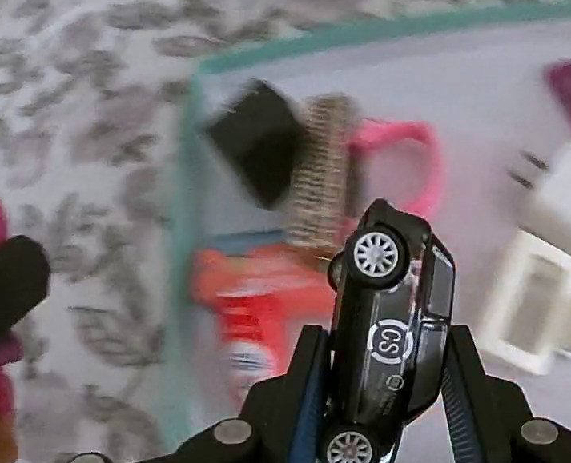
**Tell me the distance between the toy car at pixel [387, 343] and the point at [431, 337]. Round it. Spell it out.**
one centimetre

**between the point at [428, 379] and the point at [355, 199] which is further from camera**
the point at [355, 199]

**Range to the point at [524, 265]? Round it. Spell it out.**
seventeen centimetres

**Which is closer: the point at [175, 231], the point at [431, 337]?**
the point at [431, 337]

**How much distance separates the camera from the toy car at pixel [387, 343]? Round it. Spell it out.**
ten centimetres

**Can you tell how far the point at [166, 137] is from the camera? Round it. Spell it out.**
thirty centimetres

